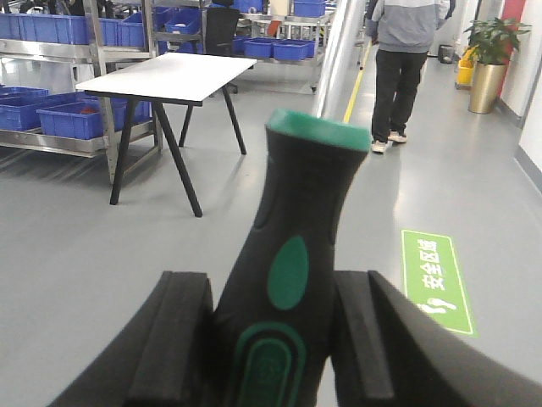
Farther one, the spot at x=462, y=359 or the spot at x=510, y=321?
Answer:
the spot at x=510, y=321
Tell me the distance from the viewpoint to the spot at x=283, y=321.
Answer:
0.09 m
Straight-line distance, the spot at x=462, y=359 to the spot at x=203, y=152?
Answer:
3.15 m
